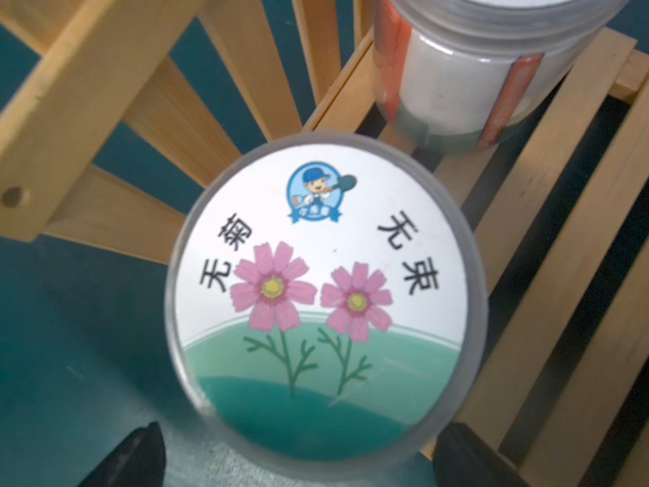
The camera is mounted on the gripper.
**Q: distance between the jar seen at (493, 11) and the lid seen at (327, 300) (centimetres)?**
9.0 cm

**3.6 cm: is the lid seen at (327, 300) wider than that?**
yes

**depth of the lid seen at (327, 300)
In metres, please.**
That's 0.091 m.

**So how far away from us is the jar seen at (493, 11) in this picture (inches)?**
Depth: 4.1 in.

